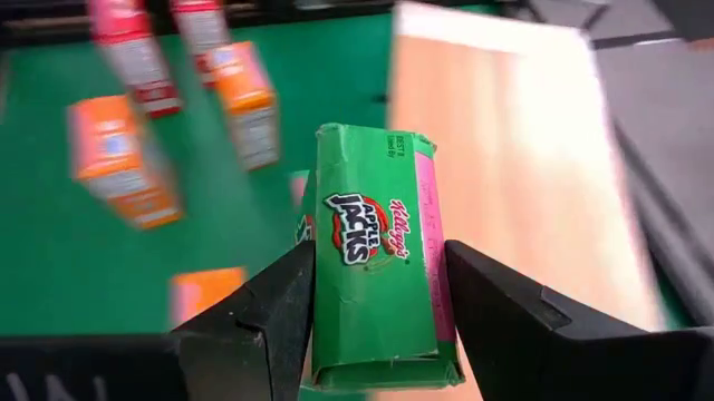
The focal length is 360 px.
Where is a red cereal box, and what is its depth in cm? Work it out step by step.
Pixel: (125, 38)
Edge pixels: (111, 63), (158, 46)
Apparent size = sqrt((158 - 111)^2 + (63 - 46)^2) = 50 px
True size ≈ 4.8 cm
Distance = focal length * true size / apparent size = 360 * 4.8 / 50 = 34.6 cm
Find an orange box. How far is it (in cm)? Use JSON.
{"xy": [123, 170], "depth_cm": 28.6}
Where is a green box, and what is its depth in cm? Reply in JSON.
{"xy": [383, 330], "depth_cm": 8.7}
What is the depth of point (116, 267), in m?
0.363
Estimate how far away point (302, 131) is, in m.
0.458
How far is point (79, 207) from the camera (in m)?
0.386
